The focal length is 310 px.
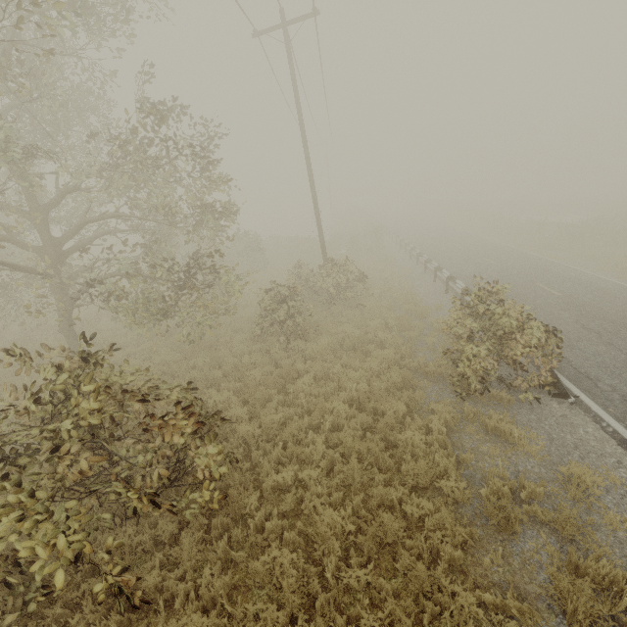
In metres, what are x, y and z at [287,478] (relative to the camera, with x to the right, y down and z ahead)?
(-0.53, 3.40, 6.46)

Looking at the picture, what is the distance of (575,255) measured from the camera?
66.6 ft

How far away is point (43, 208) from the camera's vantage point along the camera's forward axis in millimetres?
10000

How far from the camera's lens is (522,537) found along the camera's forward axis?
4965mm

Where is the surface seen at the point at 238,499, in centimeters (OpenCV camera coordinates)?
(-141, 349, 590)

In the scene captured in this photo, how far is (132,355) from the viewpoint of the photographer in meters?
11.5

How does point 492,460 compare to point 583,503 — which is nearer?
point 583,503

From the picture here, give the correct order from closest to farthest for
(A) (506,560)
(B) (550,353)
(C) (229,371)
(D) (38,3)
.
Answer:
1. (A) (506,560)
2. (D) (38,3)
3. (B) (550,353)
4. (C) (229,371)

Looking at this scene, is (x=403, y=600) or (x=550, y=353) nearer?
(x=403, y=600)

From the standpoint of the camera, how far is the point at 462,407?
7.88 m

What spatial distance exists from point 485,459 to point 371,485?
2.38 meters

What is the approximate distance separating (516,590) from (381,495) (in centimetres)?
218

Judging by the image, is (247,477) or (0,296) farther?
(0,296)

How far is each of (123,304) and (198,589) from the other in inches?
278

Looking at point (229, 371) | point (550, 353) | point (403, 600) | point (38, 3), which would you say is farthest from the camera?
point (229, 371)

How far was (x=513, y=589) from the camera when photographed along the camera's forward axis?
438cm

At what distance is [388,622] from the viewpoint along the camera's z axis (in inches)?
168

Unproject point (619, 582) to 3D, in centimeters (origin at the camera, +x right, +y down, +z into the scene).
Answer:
(404, 355, 414)

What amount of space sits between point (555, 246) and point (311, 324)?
2046 cm

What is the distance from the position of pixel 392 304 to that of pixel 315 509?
10258 millimetres

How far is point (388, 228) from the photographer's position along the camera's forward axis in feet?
111
